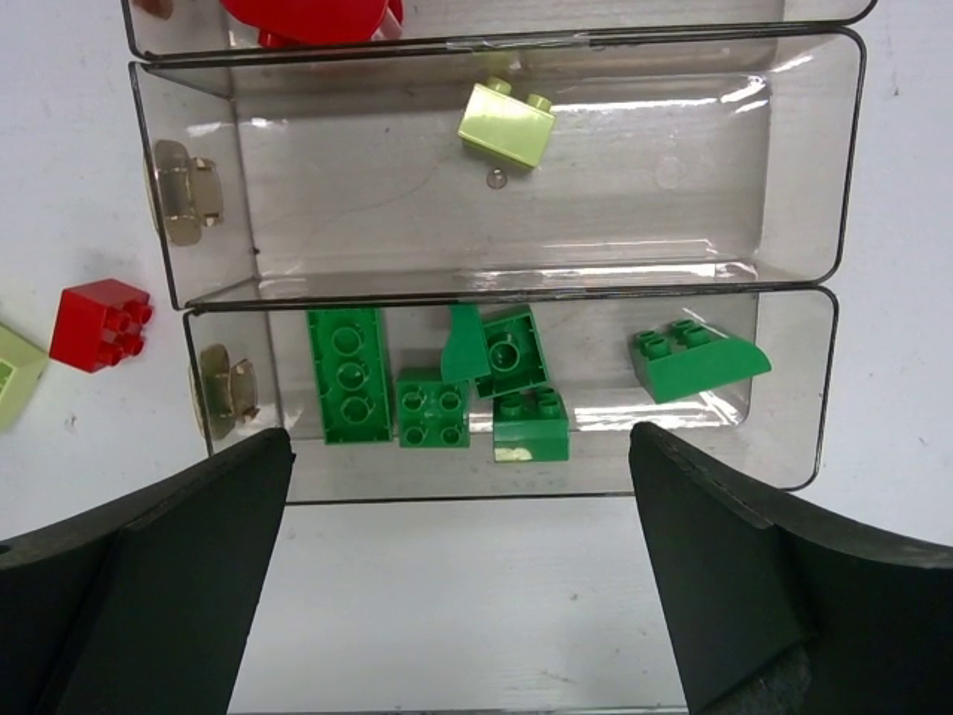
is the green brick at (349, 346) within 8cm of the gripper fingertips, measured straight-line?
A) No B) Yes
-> A
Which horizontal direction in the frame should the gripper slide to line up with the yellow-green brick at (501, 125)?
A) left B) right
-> B
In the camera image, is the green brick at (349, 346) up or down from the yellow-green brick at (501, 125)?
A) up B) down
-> B
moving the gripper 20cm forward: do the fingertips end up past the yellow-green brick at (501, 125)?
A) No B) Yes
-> B
